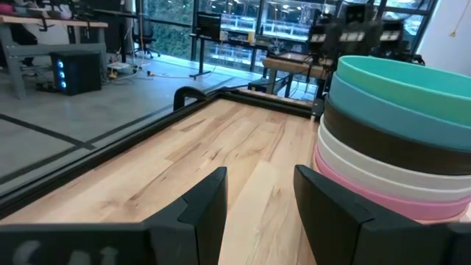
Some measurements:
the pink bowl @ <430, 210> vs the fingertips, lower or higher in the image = lower
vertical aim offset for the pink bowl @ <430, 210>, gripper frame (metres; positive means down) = 0.058
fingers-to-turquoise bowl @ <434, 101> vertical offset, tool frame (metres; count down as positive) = -0.024
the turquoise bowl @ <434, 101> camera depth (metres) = 0.148
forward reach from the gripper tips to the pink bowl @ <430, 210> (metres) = 0.050
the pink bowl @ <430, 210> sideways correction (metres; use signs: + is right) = 0.134
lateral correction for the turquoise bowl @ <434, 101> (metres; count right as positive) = 0.113
